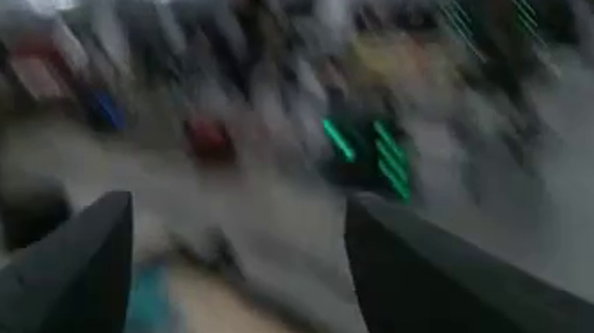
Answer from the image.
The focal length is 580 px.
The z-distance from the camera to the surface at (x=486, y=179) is 12.5 feet.
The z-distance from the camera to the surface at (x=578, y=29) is 11.4 feet.
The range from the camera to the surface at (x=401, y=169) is 12.5 feet.
